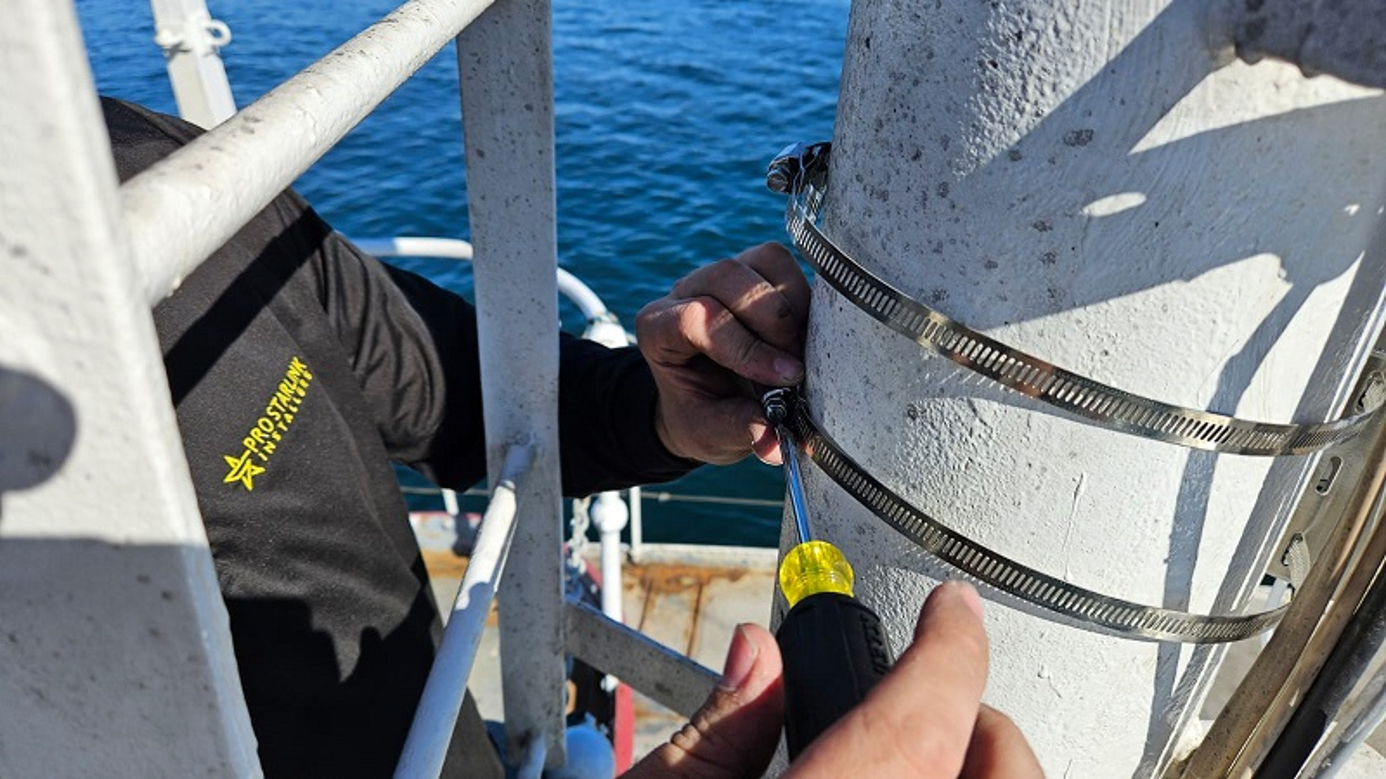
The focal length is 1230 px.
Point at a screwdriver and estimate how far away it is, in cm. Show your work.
Location: (820, 615)
Endpoints: (789, 390), (830, 726)
Size in the image = sqrt((830 - 789)**2 + (726 - 390)**2) = 338 px
Actual size ~ 12.6 cm
Depth = focal length * actual size / size in the image = 1230 * 12.6 / 338 = 45.9 cm
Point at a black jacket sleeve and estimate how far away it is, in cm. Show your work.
Location: (440, 354)
Endpoints: (103, 104), (669, 478)
Size in the image = sqrt((669 - 103)**2 + (478 - 104)**2) = 678 px
Actual size ~ 47.3 cm
Depth = focal length * actual size / size in the image = 1230 * 47.3 / 678 = 85.8 cm
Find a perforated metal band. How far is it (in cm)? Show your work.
Location: (1017, 572)
Endpoints: (789, 423), (1246, 637)
Size in the image = sqrt((1246 - 789)**2 + (637 - 423)**2) = 505 px
Actual size ~ 19.4 cm
Depth = focal length * actual size / size in the image = 1230 * 19.4 / 505 = 47.3 cm
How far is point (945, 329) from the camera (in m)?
0.440
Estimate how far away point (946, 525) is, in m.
0.472
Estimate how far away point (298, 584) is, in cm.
69.7
